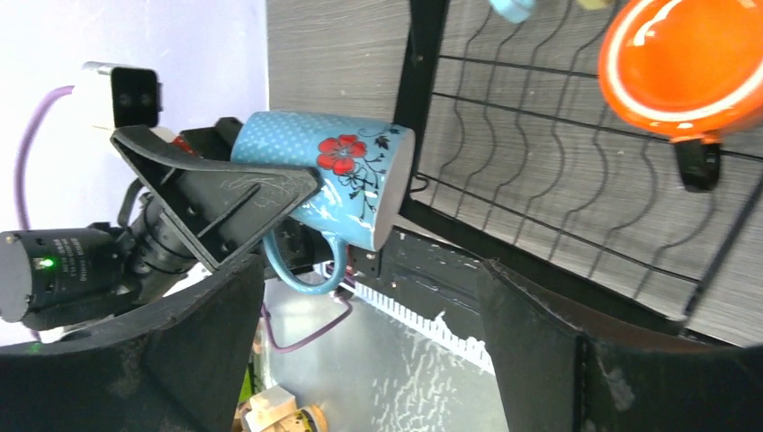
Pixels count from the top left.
**If image x increased to the left instead, would the x of the orange cup located at 682,49 minus the x of the light blue mug located at 358,148 be negative or positive?
Options: positive | negative**
negative

**For 'the gripper does not have the orange cup located at 682,49 on its ___ side' to be inaccurate in the camera view, which word goes in the blank, right or left?
Options: right | left**
right

**If objects in the photo were listed from top to bottom, which of the light blue mug located at 358,148 or the orange cup located at 682,49 would come later?
Options: the light blue mug | the orange cup**
the light blue mug

**If the image is covered over from the top downward, is the orange cup located at 682,49 hidden before the light blue mug located at 358,148?
Options: no | yes**
yes

